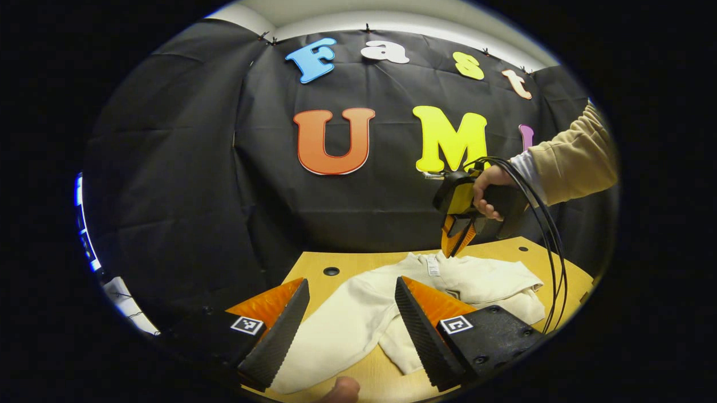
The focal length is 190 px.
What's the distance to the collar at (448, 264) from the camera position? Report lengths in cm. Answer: around 53.3 centimetres
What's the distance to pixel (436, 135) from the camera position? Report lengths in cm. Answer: around 59.3 centimetres
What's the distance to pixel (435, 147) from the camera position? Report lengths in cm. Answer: around 60.1 centimetres
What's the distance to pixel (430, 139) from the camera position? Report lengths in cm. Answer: around 59.7 centimetres
